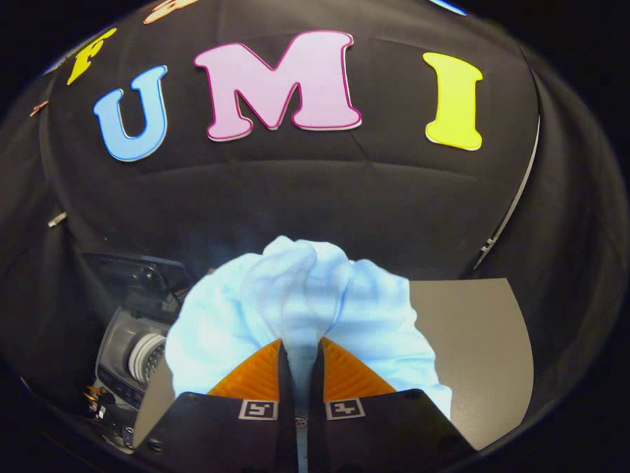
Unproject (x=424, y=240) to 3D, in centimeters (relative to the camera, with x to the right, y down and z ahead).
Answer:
(31.1, 1.0, 60.1)

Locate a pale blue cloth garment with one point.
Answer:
[298, 307]

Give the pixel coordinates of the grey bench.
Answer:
[472,349]

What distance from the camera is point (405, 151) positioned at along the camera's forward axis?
446mm

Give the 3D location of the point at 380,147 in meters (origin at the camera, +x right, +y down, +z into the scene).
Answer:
(0.144, -0.222, 0.449)

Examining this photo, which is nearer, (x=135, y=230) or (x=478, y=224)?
(x=478, y=224)

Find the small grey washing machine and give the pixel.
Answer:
(133, 349)

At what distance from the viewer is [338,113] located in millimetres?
409

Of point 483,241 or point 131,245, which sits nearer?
point 483,241

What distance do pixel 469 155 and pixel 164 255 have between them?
103.0cm

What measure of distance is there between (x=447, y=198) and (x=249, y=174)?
0.497m

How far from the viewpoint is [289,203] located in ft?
1.852

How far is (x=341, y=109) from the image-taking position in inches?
15.83

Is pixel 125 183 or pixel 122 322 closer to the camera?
pixel 122 322

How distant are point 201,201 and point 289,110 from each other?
36.1 cm

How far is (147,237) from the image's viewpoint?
67.9 cm

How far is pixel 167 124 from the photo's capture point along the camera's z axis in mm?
422

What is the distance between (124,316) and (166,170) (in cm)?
46.4

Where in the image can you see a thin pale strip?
(519, 196)

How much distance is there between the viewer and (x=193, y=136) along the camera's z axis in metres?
0.451

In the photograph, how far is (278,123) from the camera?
1.414 ft
